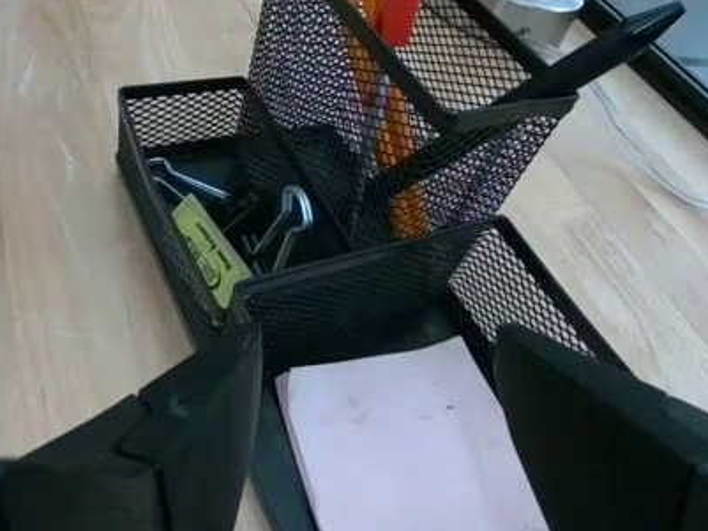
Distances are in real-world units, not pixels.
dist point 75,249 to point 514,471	17 cm
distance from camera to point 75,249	20 cm
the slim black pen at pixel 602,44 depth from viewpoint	14 cm
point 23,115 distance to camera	23 cm
